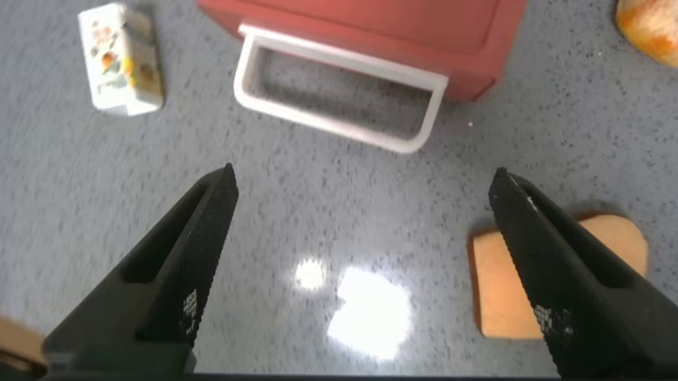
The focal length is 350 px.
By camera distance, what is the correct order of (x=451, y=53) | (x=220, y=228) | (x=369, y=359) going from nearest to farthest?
(x=220, y=228)
(x=451, y=53)
(x=369, y=359)

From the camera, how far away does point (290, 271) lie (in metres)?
0.306

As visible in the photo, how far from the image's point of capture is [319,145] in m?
0.294

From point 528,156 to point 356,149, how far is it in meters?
0.135

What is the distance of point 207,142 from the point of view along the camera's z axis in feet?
1.022

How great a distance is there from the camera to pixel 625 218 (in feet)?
0.844

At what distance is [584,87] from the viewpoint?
0.841 feet

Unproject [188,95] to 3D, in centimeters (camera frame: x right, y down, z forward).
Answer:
(-13.5, -9.0, 31.2)

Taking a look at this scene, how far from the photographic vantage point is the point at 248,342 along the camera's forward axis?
31.8 cm

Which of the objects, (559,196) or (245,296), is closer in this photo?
(559,196)

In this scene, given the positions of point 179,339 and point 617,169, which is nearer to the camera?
point 179,339

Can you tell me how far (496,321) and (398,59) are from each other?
203 millimetres

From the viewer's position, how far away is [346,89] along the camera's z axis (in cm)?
28.7

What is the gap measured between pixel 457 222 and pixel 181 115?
26.0cm

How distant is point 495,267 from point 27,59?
474 millimetres

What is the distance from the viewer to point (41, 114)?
0.340 m

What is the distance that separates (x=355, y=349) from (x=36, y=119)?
0.384 m

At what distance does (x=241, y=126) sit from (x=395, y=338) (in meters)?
0.228

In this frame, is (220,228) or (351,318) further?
(351,318)

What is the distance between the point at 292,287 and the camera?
30.7cm

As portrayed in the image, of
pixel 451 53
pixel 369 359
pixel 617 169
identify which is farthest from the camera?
pixel 369 359

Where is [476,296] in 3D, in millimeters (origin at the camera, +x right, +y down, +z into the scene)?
(110, 81, 269)

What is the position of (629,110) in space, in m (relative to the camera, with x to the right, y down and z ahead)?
(0.217, -0.062, 0.252)
